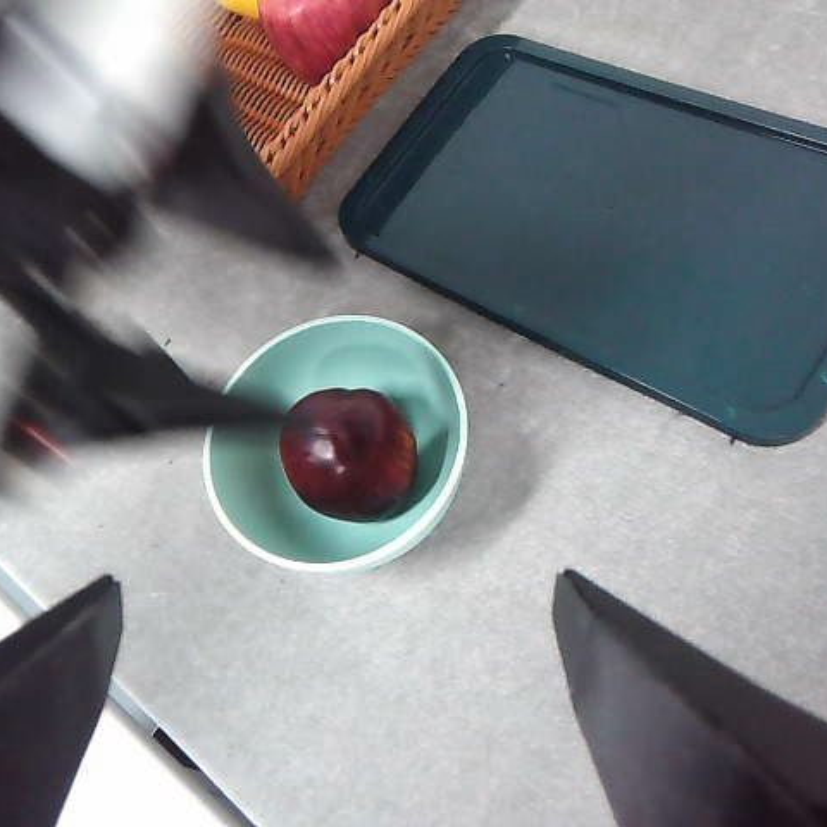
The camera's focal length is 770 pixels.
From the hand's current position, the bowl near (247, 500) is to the left.
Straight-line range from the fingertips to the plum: 20 centimetres.
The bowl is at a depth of 36 centimetres.
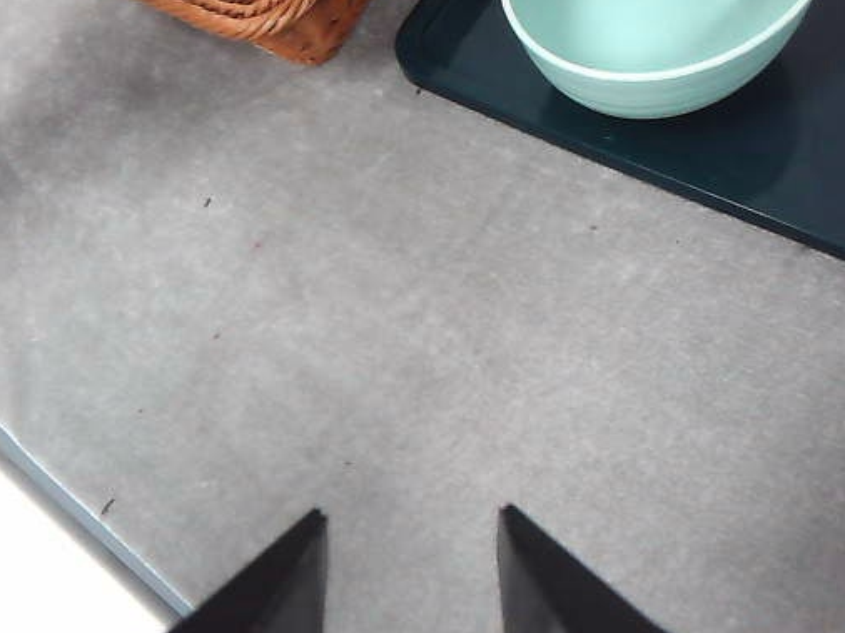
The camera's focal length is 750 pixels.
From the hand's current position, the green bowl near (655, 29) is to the right.
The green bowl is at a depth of 34 centimetres.
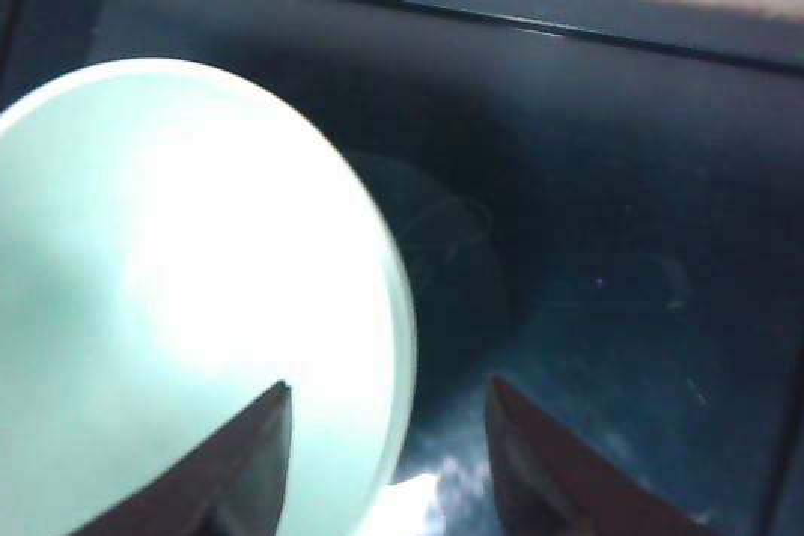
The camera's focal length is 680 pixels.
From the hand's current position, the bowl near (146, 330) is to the left.
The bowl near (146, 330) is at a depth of 20 centimetres.
